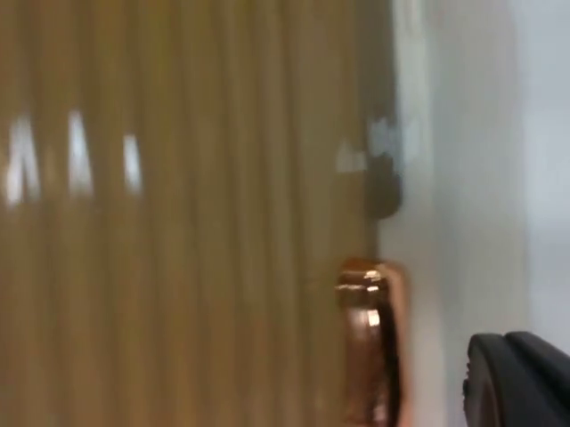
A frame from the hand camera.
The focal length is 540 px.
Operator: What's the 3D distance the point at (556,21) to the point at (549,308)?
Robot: About 11.9 cm.
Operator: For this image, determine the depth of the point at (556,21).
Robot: About 22.5 cm.
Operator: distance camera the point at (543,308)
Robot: About 23.5 cm.
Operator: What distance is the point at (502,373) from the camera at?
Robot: About 12.2 cm.
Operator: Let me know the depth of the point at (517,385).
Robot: About 11.7 cm.
